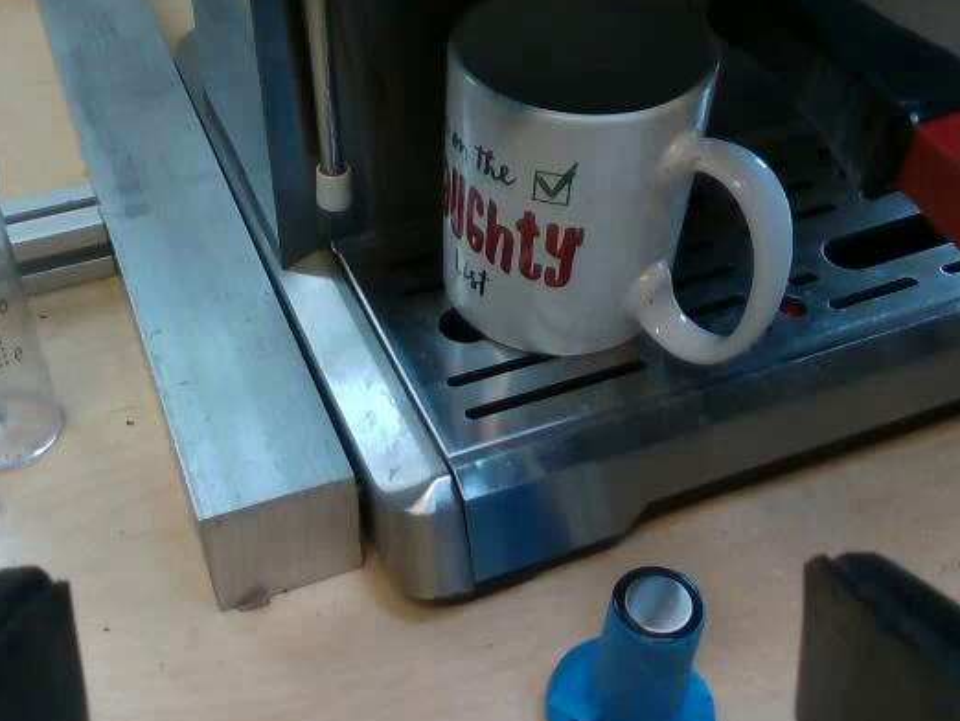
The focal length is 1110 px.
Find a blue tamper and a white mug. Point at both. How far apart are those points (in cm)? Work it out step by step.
Blue tamper: pixel (635, 688), depth ≈ 31.0 cm
White mug: pixel (580, 183), depth ≈ 32.4 cm
Gap in the image plane ≈ 14.4 cm
Depth gap = 32.4 - 31.0 = 1.4 cm
Straight-line distance = √(gap in the image plane² + depth gap²) = √(14.4² + 1.4²) = 14.5 cm
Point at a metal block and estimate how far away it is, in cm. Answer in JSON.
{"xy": [203, 348], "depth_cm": 39.1}
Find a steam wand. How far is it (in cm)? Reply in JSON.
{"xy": [328, 91], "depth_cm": 36.5}
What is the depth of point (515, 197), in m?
0.334
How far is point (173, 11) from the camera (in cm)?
55.8
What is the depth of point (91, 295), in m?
0.486
